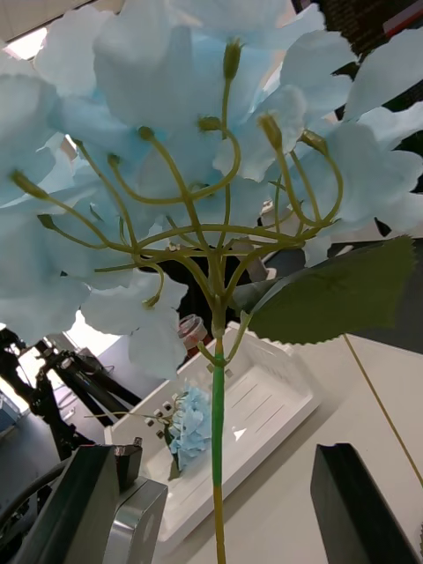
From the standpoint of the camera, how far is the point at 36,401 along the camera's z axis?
98.2 cm

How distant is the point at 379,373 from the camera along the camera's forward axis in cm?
58.6

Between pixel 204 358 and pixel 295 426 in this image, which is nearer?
pixel 295 426

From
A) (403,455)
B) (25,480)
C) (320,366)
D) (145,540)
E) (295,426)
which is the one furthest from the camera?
(25,480)

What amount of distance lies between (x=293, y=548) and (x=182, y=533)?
0.168m

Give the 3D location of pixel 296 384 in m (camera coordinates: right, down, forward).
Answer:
(0.162, 0.184, 0.628)

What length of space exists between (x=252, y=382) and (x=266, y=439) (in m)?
0.206

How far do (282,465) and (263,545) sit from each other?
116 mm

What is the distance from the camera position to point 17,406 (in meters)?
4.155

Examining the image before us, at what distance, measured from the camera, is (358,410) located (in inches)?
21.60

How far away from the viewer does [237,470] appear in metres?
0.534

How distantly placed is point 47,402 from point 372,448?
881 millimetres

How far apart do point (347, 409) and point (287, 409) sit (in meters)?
0.107

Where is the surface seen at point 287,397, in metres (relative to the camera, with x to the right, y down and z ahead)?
(0.152, 0.216, 0.650)

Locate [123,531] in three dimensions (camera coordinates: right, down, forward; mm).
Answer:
(-32, 95, 130)

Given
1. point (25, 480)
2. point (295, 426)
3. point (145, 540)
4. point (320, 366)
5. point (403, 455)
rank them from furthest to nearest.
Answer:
1. point (25, 480)
2. point (320, 366)
3. point (295, 426)
4. point (403, 455)
5. point (145, 540)

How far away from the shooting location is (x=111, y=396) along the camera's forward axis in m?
1.044

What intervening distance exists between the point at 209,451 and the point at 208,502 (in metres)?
0.131

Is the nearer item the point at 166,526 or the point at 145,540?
the point at 145,540

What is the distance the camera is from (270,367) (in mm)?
711

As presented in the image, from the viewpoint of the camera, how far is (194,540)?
0.525 meters

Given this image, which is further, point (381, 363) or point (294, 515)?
point (381, 363)

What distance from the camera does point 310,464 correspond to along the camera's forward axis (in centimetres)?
51.6
